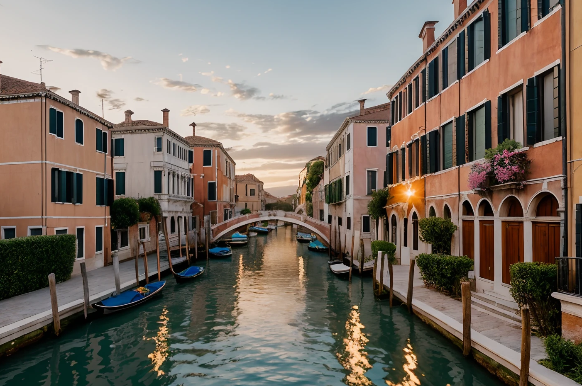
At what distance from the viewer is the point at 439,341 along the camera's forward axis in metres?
10.9

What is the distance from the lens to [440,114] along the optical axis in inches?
627

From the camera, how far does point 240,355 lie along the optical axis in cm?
1026

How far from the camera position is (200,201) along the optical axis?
138ft

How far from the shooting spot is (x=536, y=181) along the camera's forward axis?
10.1 metres

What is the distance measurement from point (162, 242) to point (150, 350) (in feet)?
62.1

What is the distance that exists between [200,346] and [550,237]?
910cm

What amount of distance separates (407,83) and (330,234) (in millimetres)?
15137

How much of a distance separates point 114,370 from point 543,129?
1149 cm

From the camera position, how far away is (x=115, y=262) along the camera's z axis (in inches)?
577

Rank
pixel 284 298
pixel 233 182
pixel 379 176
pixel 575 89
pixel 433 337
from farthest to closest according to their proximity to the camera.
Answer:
pixel 233 182, pixel 379 176, pixel 284 298, pixel 433 337, pixel 575 89

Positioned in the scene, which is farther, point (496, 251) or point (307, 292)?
point (307, 292)

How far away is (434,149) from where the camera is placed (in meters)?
16.5

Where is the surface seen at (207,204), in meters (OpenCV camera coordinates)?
(-8.72, 1.20, 42.02)

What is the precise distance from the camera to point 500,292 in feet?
38.3

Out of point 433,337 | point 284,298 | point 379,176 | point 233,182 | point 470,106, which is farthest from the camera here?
point 233,182

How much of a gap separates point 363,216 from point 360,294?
1083 cm

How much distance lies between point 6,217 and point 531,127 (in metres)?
18.7

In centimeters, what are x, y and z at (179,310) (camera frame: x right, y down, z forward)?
(-419, 439, 1504)

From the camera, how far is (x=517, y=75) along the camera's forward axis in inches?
432

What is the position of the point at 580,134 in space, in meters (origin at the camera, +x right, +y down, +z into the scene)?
(5.72, -1.16, 8.48)

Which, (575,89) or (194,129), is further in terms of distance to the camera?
(194,129)

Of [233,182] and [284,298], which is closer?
[284,298]
